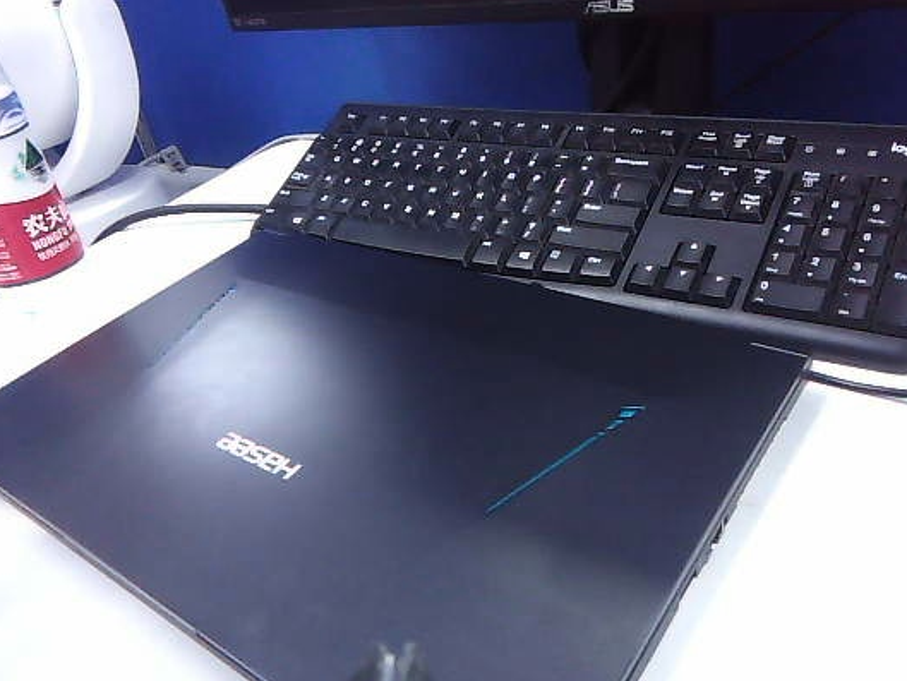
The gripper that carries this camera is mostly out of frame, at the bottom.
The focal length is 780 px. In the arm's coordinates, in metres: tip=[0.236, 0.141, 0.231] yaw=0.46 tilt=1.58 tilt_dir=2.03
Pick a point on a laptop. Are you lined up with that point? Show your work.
Laptop: pixel (331, 450)
Where the gripper would land if lowered vertically: below the picture
Gap right in the picture ≈ -0.070 m
Gap up in the picture ≈ 0.201 m
Picture right, in the arm's axes = (cos(yaw), sin(yaw)) = (cos(0.46), sin(0.46)) = (0.896, 0.444)
Picture up, in the arm's axes = (-sin(yaw), cos(yaw)) = (-0.444, 0.896)
Move = gap right * picture right + gap up * picture up = -0.070 * (0.896, 0.444) + 0.201 * (-0.444, 0.896) = (-0.152, 0.149) m
Target = tip + move = (0.236, 0.141) + (-0.152, 0.149) = (0.084, 0.290) m
Distance to move = sqrt((-0.152)^2 + 0.149^2) = 0.213 m
Lined up (within 0.02 m)? 0.213 >= 0.02, so no
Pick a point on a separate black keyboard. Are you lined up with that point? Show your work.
Separate black keyboard: pixel (808, 235)
Where the gripper would land if lowered vertically: below the picture
Gap right in the picture ≈ 0.167 m
Gap up in the picture ≈ 0.318 m
Picture right, in the arm's axes = (cos(yaw), sin(yaw)) = (cos(0.46), sin(0.46)) = (0.896, 0.444)
Picture up, in the arm's axes = (-sin(yaw), cos(yaw)) = (-0.444, 0.896)
Move = gap right * picture right + gap up * picture up = 0.167 * (0.896, 0.444) + 0.318 * (-0.444, 0.896) = (0.008, 0.359) m
Target = tip + move = (0.236, 0.141) + (0.008, 0.359) = (0.244, 0.500) m
Distance to move = sqrt(0.008^2 + 0.359^2) = 0.359 m
Lined up (within 0.02 m)? 0.359 >= 0.02, so no
